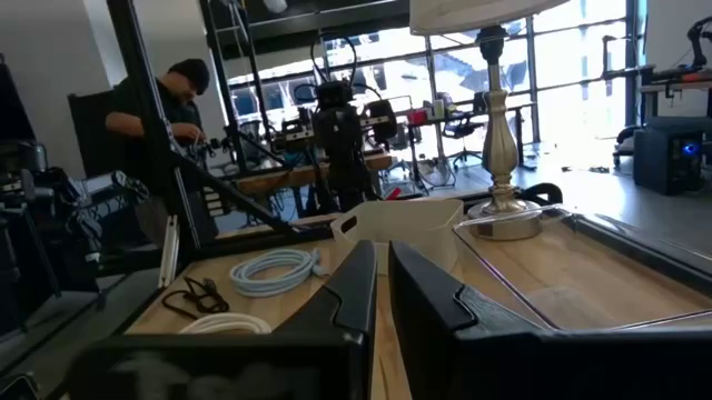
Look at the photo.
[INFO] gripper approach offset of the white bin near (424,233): 14.7 in
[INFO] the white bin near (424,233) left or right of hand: Right
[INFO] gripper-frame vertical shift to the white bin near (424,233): Down by 6.9 in
